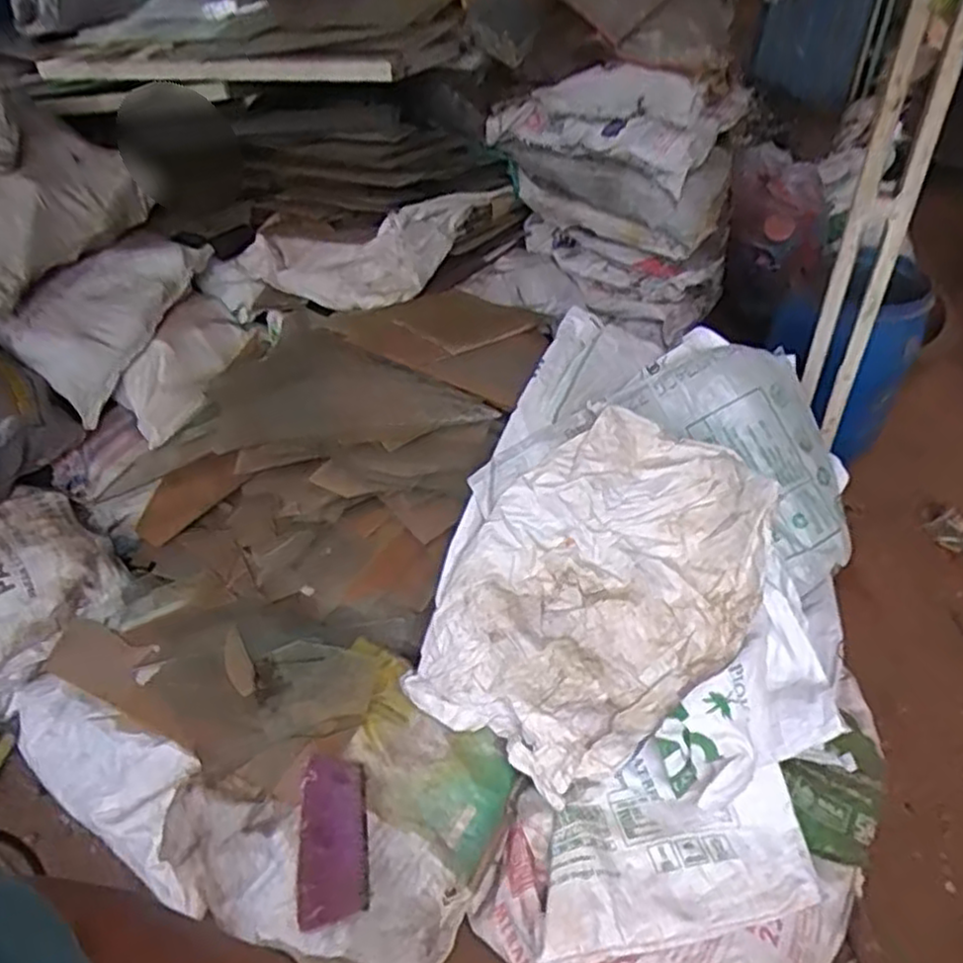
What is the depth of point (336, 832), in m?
1.162
